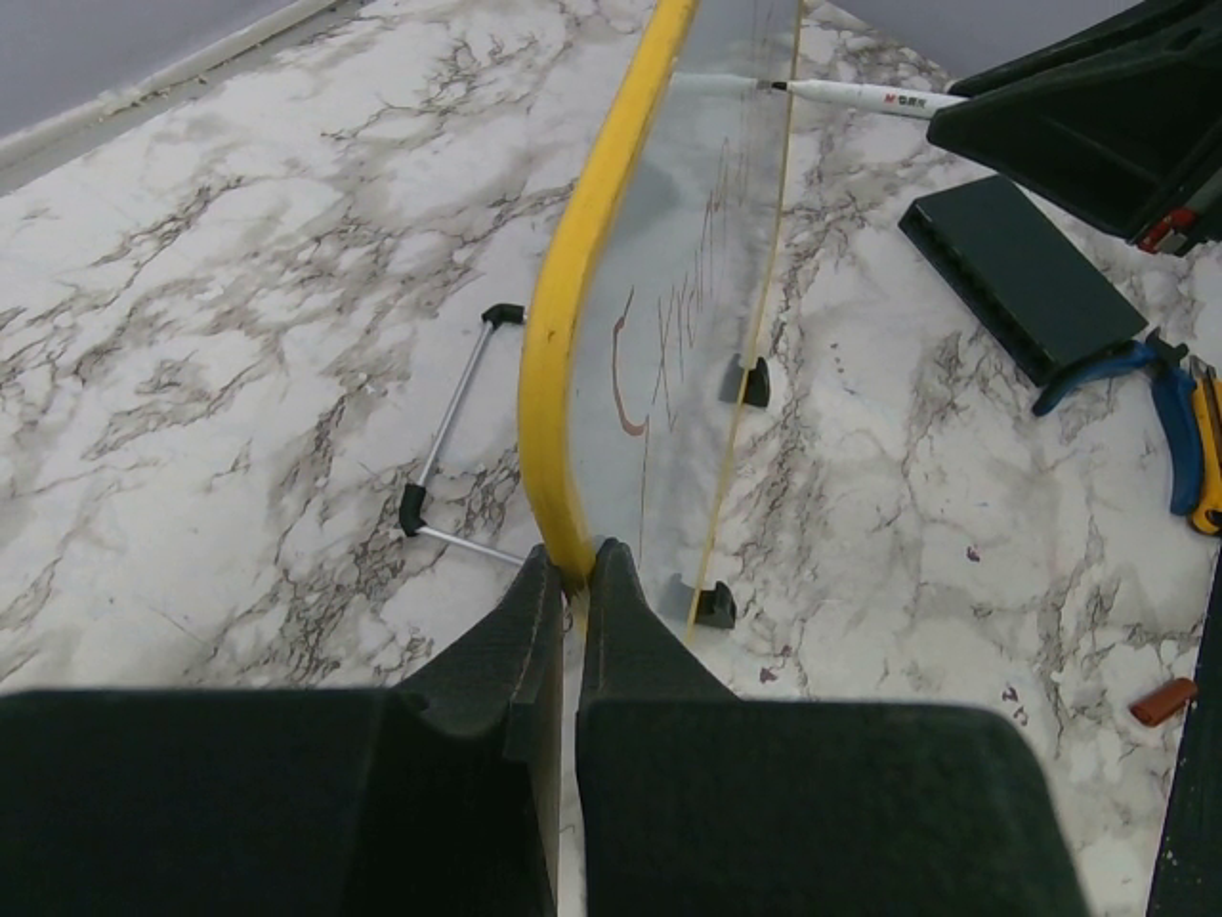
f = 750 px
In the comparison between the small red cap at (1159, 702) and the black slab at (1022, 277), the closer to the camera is the small red cap.
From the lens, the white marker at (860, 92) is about 28.8cm away.
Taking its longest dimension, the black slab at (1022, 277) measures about 16.1cm.
